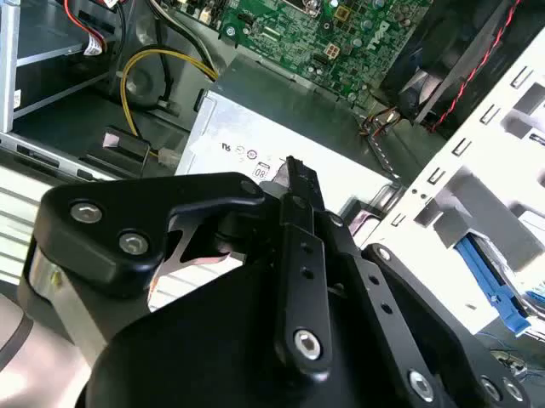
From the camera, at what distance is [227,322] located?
6.9 cm

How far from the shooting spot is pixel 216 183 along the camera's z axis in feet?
0.355

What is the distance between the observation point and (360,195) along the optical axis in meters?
0.229

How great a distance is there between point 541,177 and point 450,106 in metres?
0.281

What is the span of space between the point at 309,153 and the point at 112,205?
0.152 m

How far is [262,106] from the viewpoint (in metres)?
0.219

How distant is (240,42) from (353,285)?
0.283m

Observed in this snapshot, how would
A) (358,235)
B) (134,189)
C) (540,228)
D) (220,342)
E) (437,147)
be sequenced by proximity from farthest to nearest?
1. (540,228)
2. (358,235)
3. (437,147)
4. (134,189)
5. (220,342)

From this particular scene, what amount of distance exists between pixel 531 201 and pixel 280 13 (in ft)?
1.175

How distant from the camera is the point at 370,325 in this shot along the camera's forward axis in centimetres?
7.6

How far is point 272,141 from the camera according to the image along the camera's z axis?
0.695ft

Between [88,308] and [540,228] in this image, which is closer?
[88,308]

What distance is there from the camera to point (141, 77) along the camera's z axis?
33.9cm

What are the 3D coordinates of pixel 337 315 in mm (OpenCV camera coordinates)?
(17, 28, 84)

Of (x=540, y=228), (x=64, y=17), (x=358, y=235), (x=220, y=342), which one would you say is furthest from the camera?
(x=540, y=228)

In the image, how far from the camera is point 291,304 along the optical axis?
7.0 cm

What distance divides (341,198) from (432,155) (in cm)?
6.2

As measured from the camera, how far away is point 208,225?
106 millimetres

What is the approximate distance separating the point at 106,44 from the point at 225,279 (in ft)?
0.980

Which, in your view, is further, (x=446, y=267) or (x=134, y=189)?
(x=446, y=267)

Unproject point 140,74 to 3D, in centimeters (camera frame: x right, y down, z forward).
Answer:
(-13.1, -12.9, 33.7)

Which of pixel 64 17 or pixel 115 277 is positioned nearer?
pixel 115 277

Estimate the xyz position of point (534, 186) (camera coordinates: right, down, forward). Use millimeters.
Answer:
(305, -18, 387)
